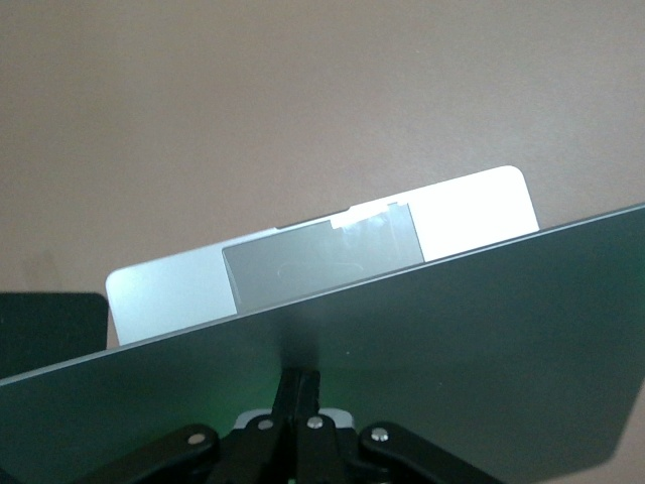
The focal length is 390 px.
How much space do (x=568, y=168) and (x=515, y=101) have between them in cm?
6.3

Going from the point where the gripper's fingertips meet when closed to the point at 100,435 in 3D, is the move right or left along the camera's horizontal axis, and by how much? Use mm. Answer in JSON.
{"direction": "left", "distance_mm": 85}

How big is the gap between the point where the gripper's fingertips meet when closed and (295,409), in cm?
3.6

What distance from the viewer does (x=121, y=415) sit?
15.8cm

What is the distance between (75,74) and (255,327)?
0.27 meters

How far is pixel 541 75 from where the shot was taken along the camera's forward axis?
0.29m

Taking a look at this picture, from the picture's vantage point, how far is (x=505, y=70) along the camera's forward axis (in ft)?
0.95

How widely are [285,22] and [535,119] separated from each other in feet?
0.66

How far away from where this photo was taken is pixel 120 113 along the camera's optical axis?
0.29 metres

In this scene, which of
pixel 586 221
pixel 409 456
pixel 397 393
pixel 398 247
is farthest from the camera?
pixel 398 247

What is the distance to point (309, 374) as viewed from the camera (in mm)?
155

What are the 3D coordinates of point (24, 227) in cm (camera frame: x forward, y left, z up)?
(28.3, 22.0, 1.4)

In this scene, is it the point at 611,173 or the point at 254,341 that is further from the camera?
the point at 611,173

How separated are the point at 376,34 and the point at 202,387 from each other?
271mm

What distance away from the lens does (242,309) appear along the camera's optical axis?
0.27 m

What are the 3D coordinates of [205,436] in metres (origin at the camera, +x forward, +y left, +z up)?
(0.110, 0.034, -0.054)

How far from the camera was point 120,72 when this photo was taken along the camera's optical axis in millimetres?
293

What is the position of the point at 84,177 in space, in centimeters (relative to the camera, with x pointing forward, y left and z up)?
(28.6, 17.8, 5.1)

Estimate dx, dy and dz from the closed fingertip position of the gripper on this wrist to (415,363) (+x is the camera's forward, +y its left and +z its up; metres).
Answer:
(0.001, -0.048, 0.013)

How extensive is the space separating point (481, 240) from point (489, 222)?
0.01 m

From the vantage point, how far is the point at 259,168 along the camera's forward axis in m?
0.28

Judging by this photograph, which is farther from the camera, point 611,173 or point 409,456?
point 611,173

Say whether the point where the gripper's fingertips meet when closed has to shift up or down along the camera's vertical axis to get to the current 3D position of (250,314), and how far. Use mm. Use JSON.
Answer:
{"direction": "up", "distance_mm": 38}

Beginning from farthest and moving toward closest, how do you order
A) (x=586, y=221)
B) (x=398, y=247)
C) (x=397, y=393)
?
1. (x=398, y=247)
2. (x=397, y=393)
3. (x=586, y=221)

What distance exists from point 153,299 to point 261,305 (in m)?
0.07

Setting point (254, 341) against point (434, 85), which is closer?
point (254, 341)

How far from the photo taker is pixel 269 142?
28.7 centimetres
